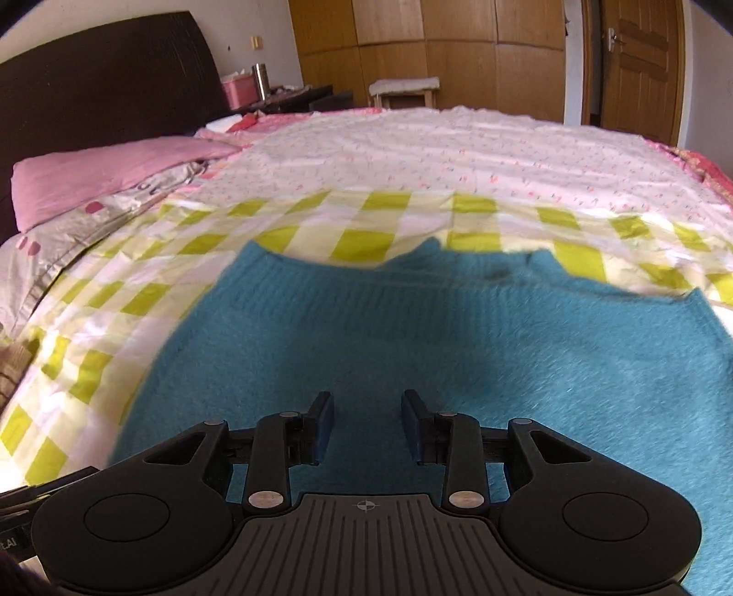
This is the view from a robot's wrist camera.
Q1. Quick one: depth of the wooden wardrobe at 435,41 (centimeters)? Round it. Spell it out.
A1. one hundred forty-seven centimetres

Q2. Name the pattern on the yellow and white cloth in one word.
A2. Checkered

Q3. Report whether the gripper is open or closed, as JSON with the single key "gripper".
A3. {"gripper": "open"}

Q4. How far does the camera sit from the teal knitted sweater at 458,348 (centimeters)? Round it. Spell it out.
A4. eighteen centimetres

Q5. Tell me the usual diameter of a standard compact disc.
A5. A standard compact disc is 12 centimetres in diameter.

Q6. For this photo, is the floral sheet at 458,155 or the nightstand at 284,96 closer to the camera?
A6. the floral sheet

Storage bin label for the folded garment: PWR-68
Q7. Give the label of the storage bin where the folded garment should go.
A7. PWR-68

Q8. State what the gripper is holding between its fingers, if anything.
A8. Nothing

